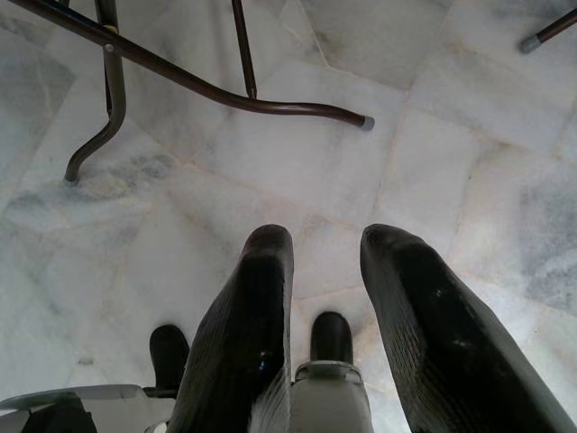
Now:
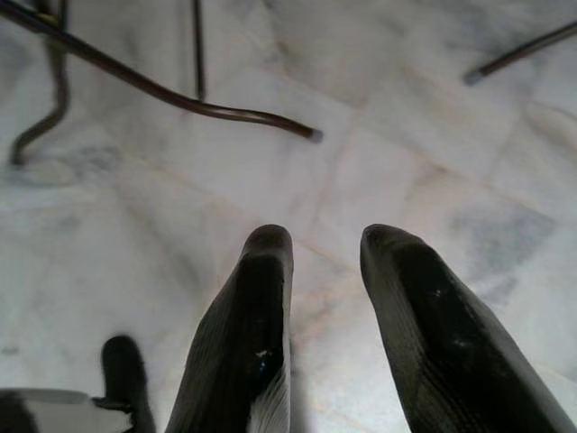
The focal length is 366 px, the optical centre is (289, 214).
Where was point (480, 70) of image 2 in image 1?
[535, 37]
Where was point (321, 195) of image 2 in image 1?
[378, 183]
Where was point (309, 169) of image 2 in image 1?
[363, 157]
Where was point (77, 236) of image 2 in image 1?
[137, 245]
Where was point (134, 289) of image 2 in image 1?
[198, 293]
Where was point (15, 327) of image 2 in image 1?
[88, 338]
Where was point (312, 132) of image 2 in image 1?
[364, 119]
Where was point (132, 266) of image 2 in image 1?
[193, 270]
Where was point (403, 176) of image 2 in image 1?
[463, 156]
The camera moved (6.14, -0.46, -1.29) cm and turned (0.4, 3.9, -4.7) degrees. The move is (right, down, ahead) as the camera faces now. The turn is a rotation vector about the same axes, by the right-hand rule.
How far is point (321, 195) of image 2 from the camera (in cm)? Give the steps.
In image 1: (378, 183)
Lens distortion: small
Without the rotation = (378, 183) rotated by (-0.4, -3.9, 4.7) degrees = (354, 192)
Shift in x = 354 - 321 = 33 px
Pixels from centre = 354 - 289 = 65 px
Depth = (focal length * move right - pixels from centre * move ahead) / shift = (366 * 6.14 - 65 * (-1.29)) / 33 = (2247.24 - (-83.85)) / 33 = 2331.09 / 33 = 70.6 cm
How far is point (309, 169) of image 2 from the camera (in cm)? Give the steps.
In image 1: (363, 157)
Lens distortion: small
Without the rotation = (363, 157) rotated by (-0.4, -3.9, 4.7) degrees = (342, 165)
Shift in x = 342 - 309 = 33 px
Pixels from centre = 342 - 289 = 53 px
Depth = (focal length * move right - pixels from centre * move ahead) / shift = (366 * 6.14 - 53 * (-1.29)) / 33 = (2247.24 - (-68.37)) / 33 = 2315.61 / 33 = 70.2 cm
